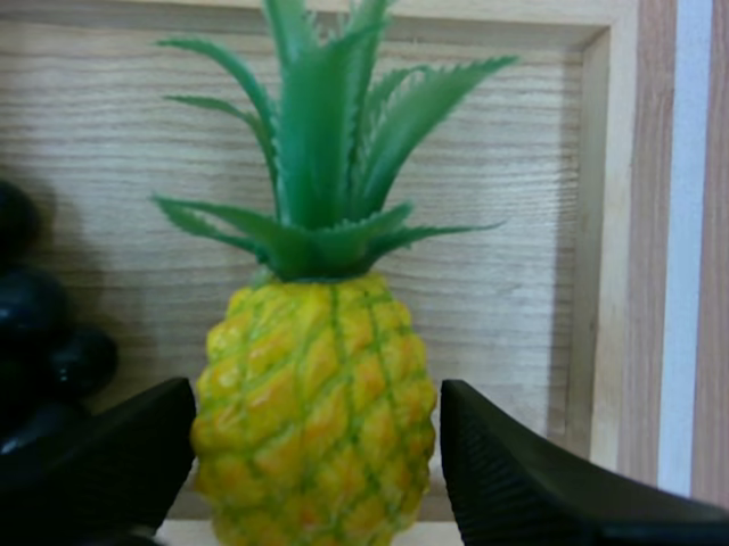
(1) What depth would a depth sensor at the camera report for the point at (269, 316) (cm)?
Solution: 8.5
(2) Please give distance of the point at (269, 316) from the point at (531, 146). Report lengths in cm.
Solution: 10.3
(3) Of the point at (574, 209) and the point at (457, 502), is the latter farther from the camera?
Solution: No
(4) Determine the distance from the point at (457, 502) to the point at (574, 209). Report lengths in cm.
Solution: 9.6
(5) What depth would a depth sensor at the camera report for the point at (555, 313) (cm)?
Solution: 14.3
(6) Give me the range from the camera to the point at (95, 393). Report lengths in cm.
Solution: 12.6
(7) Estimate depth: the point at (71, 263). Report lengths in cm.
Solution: 13.8
